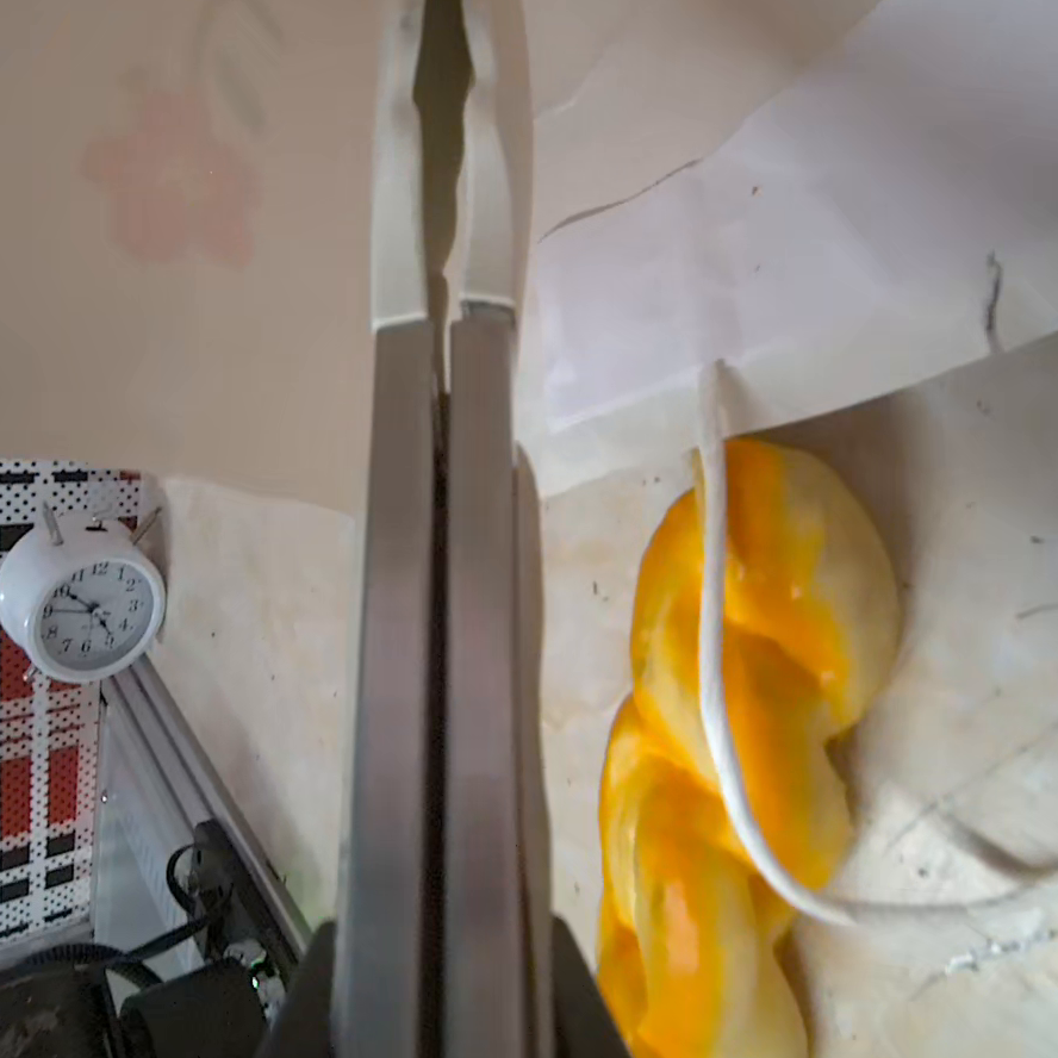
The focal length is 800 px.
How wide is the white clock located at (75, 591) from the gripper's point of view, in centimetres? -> Approximately 9.4 cm
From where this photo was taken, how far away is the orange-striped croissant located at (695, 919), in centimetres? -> Approximately 15.8 cm
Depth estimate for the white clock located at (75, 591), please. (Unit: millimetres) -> Approximately 455 mm
